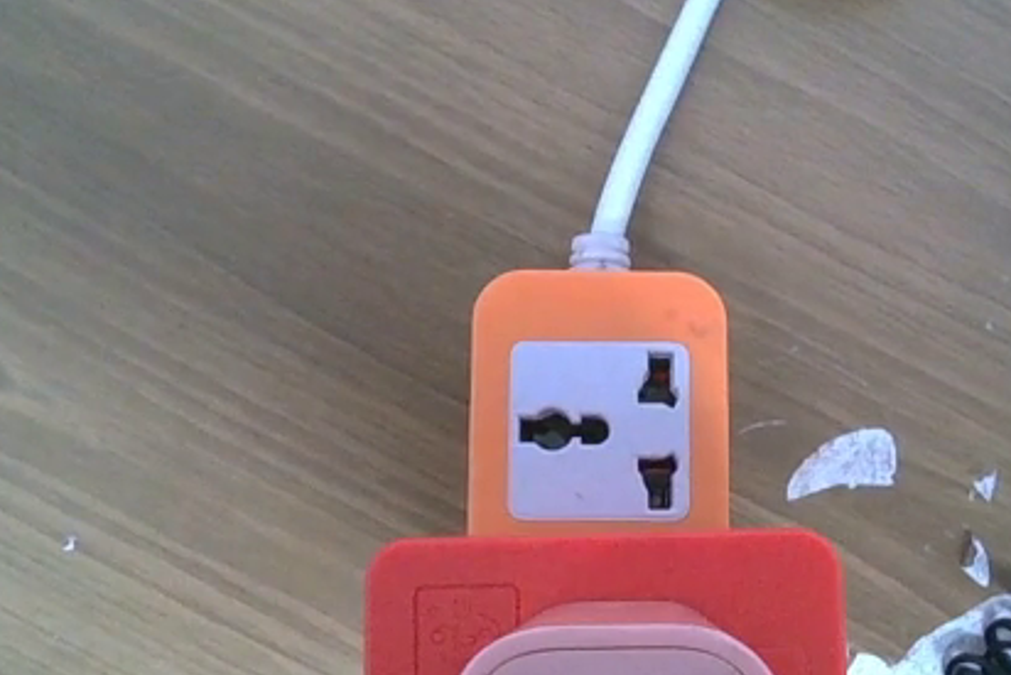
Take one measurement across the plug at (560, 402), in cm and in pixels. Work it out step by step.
True size: about 4.4 cm
Edges: (472, 402), (725, 402)
Size in the image = 725 - 472 = 253 px
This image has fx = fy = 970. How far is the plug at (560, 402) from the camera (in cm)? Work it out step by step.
Depth = focal length * true size / size in the image = 970 * 4.4 / 253 = 16.9 cm
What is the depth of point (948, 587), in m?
0.214
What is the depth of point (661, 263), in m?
0.218
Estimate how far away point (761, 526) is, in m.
0.212
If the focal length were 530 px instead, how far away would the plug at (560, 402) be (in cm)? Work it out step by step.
Depth = focal length * true size / size in the image = 530 * 4.4 / 253 = 9.2 cm
